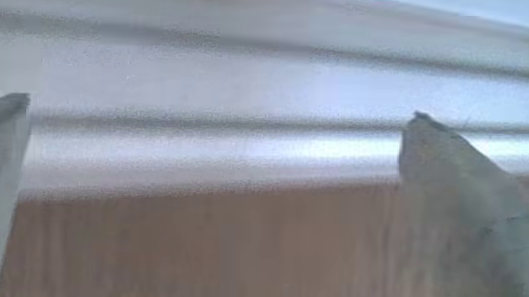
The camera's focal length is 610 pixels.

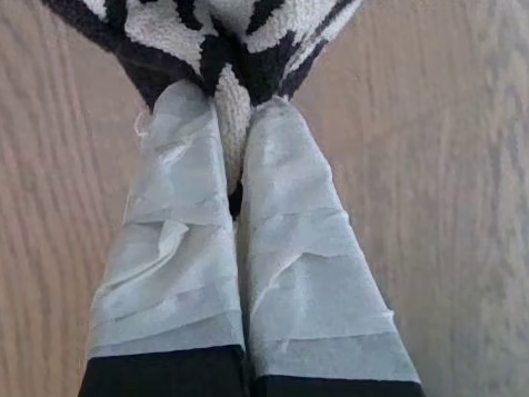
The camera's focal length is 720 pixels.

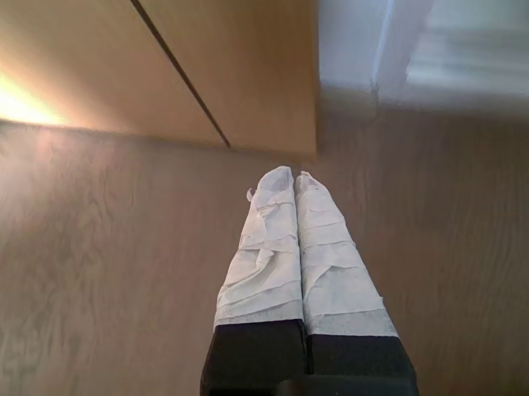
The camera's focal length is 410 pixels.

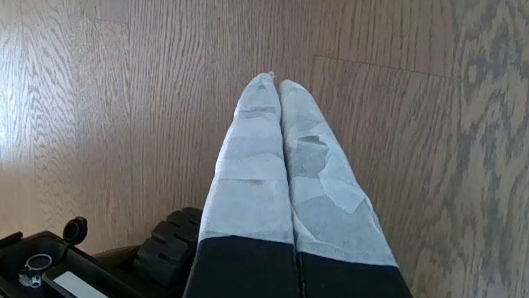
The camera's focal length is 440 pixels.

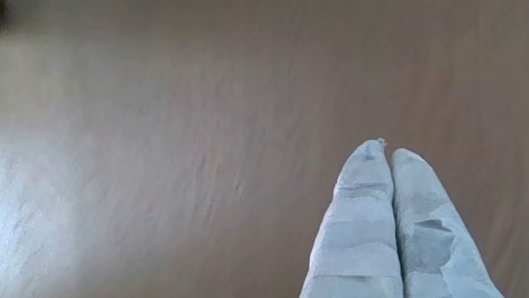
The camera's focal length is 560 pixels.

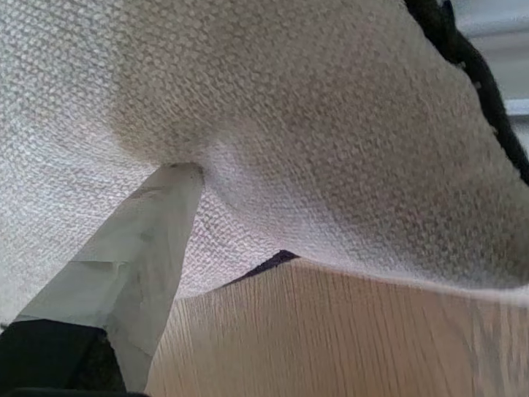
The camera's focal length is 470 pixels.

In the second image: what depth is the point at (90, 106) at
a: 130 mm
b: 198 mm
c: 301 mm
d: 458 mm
c
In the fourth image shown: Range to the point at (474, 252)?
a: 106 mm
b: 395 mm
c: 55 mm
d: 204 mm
b
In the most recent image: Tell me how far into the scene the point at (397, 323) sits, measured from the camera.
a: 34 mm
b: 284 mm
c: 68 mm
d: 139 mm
b
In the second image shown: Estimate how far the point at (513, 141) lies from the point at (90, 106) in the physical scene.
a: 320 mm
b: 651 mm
a
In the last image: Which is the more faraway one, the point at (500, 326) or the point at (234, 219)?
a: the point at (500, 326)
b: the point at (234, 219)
a
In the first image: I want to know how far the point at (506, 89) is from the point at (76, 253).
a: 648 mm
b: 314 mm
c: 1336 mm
b
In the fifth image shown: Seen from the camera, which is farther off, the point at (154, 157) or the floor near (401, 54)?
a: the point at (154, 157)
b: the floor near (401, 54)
a
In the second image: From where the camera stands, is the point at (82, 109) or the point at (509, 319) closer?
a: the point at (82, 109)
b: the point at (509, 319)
a
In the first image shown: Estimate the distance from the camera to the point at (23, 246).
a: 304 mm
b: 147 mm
a
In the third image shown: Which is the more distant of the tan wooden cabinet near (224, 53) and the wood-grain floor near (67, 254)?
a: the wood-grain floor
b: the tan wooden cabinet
a
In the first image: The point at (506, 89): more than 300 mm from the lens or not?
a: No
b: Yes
b
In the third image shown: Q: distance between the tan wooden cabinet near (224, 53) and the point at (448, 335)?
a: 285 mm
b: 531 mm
b
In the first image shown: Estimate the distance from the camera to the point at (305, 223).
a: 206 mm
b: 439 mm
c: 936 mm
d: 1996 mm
b
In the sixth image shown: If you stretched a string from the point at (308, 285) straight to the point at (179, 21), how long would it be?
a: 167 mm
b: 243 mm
b
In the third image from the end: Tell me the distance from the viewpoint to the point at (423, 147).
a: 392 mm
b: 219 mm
a
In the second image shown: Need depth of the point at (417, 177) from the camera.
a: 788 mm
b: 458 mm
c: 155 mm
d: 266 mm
b
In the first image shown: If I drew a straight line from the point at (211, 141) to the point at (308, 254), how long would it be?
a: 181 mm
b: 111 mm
a
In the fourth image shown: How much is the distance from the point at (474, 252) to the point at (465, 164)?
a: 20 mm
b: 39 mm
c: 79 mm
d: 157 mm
c
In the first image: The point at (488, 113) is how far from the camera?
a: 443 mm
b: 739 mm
a
